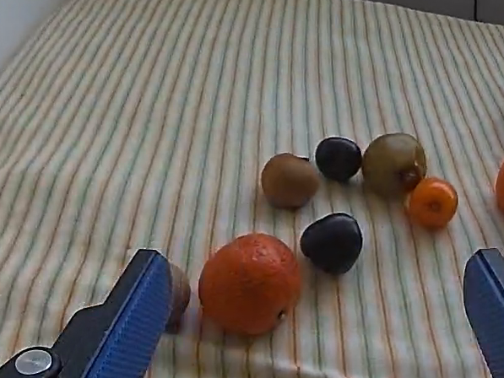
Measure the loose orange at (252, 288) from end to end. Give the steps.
Actual span ≈ 3.4 cm
Opposite edges: (214, 252), (282, 317)
Apparent span = √((282 − 214)² + (317 − 252)²) = 94 px
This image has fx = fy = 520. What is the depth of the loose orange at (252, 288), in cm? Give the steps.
Depth = focal length × actual span ÷ apparent span = 520 × 3.4 ÷ 94 = 18.8 cm
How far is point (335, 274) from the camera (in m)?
0.217
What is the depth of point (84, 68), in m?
0.316
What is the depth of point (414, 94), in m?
0.337
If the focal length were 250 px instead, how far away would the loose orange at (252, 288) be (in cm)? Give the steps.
Depth = focal length × actual span ÷ apparent span = 250 × 3.4 ÷ 94 = 9.0 cm
